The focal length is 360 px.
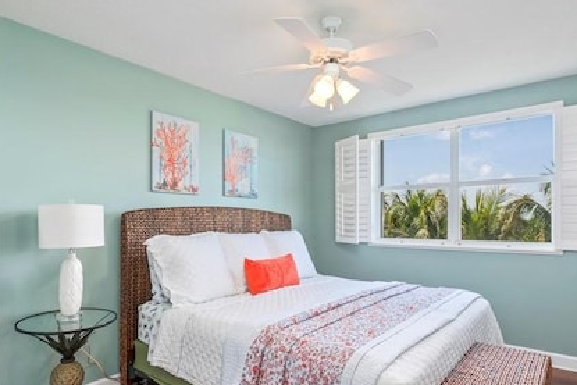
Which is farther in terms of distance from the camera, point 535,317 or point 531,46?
point 535,317

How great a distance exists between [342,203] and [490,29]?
2336mm

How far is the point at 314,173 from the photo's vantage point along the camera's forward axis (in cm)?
473

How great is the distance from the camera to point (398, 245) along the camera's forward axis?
388cm

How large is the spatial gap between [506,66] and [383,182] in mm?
1727

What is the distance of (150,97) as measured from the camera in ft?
9.93

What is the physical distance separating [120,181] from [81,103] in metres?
0.59

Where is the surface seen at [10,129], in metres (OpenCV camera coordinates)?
(-1.68, -0.37, 2.26)

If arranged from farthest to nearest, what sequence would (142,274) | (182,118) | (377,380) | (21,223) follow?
(182,118)
(142,274)
(21,223)
(377,380)

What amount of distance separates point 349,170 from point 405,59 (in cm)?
166

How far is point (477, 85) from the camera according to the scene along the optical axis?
10.8 feet

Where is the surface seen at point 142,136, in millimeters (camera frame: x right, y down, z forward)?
(-1163, -430, 2958)

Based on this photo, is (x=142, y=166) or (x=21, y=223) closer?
(x=21, y=223)

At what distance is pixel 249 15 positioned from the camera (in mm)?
2220

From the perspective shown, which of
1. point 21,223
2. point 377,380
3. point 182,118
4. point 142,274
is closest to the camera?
point 377,380

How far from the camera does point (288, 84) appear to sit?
3.31m

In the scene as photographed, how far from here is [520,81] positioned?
3.20 m

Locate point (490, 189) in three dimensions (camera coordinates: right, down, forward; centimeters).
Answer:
(197, -1, 350)

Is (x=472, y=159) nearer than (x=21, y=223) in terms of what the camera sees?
No

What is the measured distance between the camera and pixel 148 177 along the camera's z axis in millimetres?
2979

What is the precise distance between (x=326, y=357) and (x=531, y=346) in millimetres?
2573

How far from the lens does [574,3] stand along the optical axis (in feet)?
6.78

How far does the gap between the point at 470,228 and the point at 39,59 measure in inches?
150
